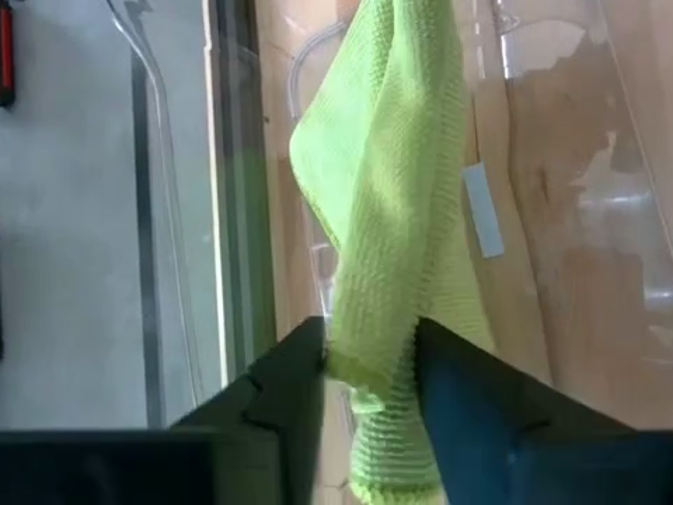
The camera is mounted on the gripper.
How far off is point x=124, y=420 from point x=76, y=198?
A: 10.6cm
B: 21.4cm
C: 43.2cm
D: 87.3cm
D

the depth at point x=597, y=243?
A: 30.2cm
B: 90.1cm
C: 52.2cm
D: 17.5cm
D

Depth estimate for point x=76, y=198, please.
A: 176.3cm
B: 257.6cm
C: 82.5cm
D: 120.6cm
A

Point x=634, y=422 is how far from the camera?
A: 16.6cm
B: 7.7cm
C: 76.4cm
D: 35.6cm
A

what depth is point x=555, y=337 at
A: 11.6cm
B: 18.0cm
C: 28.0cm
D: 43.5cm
B

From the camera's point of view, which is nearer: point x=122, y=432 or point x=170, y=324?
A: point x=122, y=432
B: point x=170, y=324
A

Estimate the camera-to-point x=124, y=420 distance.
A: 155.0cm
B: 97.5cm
A

